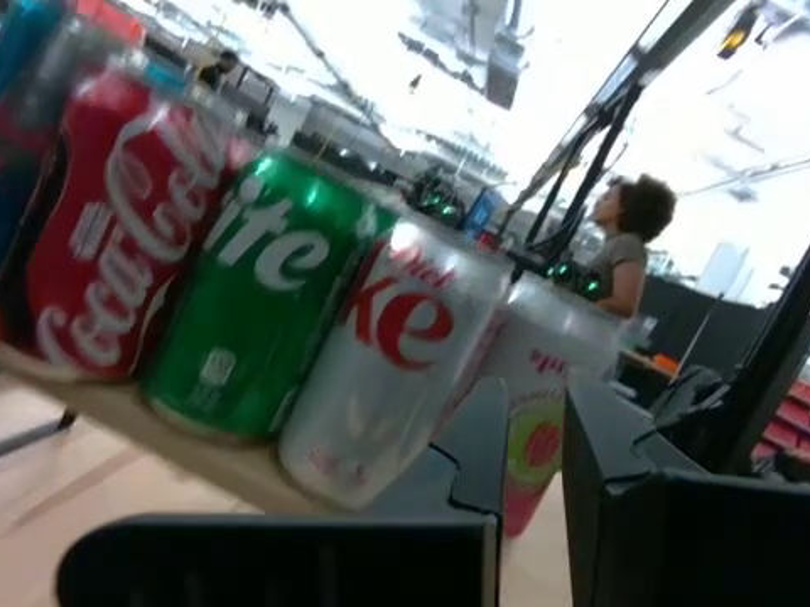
<question>will need to grip the silver diet cola can at pixel [426, 295], how wide is it
(A) 0.014 m
(B) 0.028 m
(C) 0.007 m
(D) 0.055 m</question>
<answer>(D) 0.055 m</answer>
<question>Please tell me how long the green can at pixel [294, 230] is.
(A) 0.232 m
(B) 0.117 m
(C) 0.059 m</question>
<answer>(B) 0.117 m</answer>
<question>Determine the length of the silver diet cola can at pixel [426, 295].
(A) 0.117 m
(B) 0.186 m</question>
<answer>(A) 0.117 m</answer>
<question>Give me the width of the green can at pixel [294, 230], please.
(A) 0.137 m
(B) 0.057 m
(C) 0.037 m
(D) 0.088 m</question>
<answer>(B) 0.057 m</answer>
<question>Roughly how far is the green can at pixel [294, 230] from the red can at pixel [122, 211] in the actual scene?
(A) 0.091 m
(B) 0.063 m</question>
<answer>(B) 0.063 m</answer>
